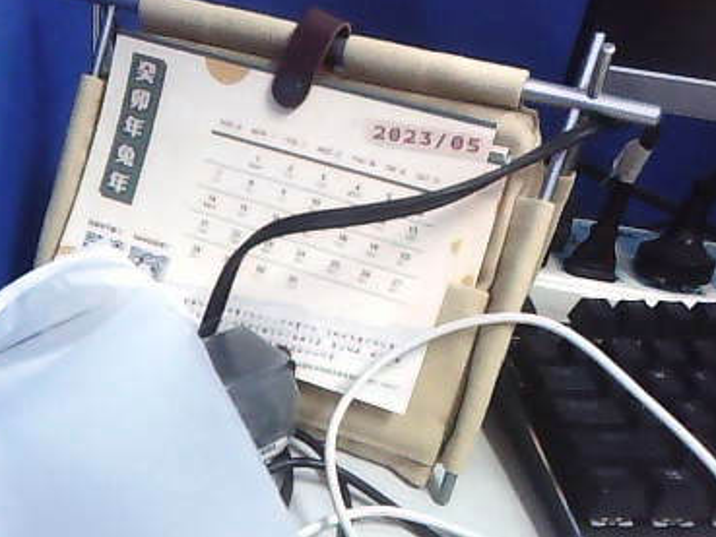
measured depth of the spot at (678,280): 18.6 inches
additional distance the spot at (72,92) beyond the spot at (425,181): 4.5 inches
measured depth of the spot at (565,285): 18.3 inches
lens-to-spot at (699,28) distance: 15.1 inches
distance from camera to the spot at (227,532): 8.9 inches
